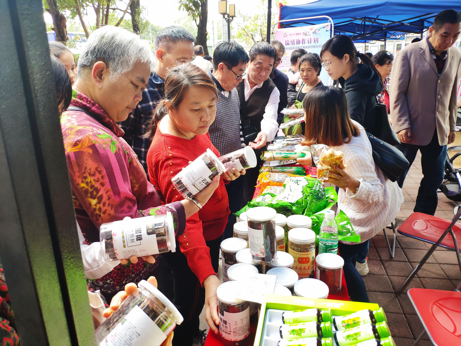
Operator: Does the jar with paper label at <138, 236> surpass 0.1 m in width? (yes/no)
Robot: No.
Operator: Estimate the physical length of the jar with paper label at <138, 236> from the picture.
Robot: About 0.16 m.
